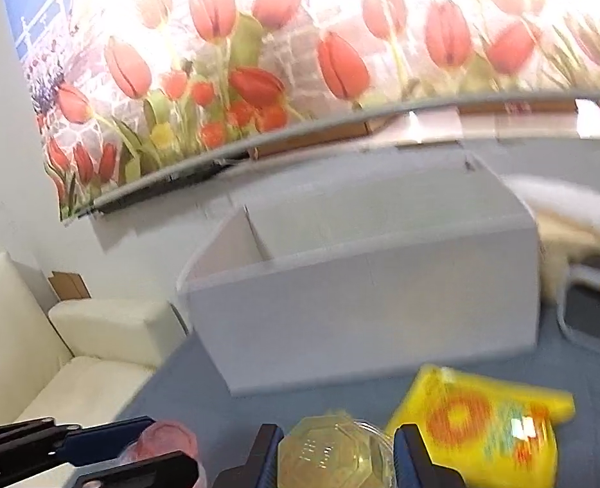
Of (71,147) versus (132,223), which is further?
(132,223)

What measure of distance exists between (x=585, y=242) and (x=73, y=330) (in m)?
1.331

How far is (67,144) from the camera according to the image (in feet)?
2.439

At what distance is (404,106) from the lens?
494mm

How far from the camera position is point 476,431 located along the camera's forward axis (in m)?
0.218

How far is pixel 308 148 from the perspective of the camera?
0.664 m

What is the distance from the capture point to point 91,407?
2.785 feet

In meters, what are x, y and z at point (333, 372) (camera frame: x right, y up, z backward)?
(0.029, -0.110, -0.325)

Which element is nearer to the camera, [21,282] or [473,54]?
[473,54]

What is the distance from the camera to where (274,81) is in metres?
0.542

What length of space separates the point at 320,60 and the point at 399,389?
43.0cm

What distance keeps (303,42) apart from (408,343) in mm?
421

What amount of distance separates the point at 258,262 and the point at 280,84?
10.22 inches

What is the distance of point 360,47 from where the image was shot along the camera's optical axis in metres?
0.477

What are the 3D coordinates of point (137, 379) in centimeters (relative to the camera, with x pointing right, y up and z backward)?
(-42.0, -32.1, -90.3)

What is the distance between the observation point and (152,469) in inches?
5.21

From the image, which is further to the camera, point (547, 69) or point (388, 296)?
point (547, 69)

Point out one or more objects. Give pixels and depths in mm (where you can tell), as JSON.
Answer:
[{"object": "clear yellow jelly cup", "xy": [336, 485]}, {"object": "pink jelly cup", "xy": [169, 443]}, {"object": "cream sofa", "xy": [41, 353], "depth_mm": 1087}, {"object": "open white box", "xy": [375, 289], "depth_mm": 284}, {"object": "yellow snack packet", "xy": [491, 437], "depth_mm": 208}]
